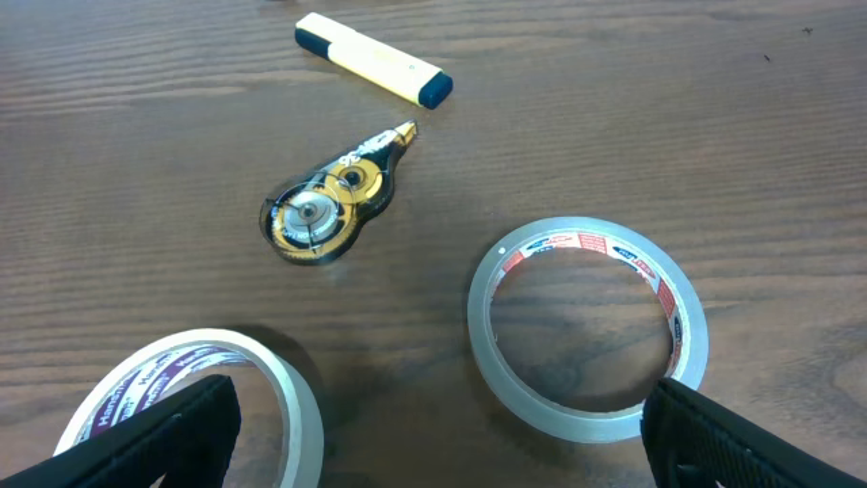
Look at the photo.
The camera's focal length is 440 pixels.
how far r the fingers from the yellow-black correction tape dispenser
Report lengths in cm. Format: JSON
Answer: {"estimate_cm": 14.2}
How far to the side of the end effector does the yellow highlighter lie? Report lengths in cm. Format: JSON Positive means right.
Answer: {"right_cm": -2.2}
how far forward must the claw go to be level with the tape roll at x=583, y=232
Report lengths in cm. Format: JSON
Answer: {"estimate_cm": 11.1}
